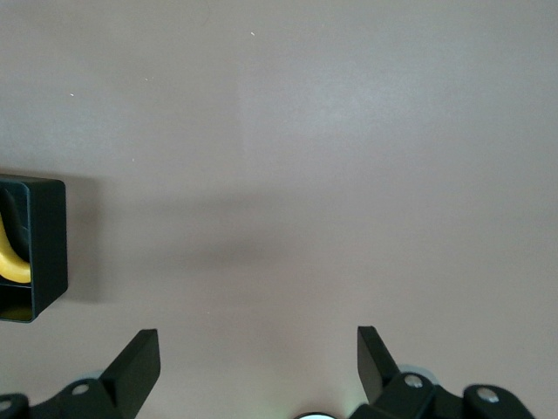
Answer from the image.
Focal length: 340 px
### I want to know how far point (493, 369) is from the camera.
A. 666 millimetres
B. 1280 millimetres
A.

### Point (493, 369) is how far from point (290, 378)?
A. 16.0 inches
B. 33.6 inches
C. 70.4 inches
A.

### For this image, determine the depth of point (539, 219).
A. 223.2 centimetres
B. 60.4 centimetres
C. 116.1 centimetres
B.

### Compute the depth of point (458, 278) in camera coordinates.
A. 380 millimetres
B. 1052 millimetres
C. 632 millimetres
C.

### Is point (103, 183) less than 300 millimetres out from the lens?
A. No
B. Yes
A.

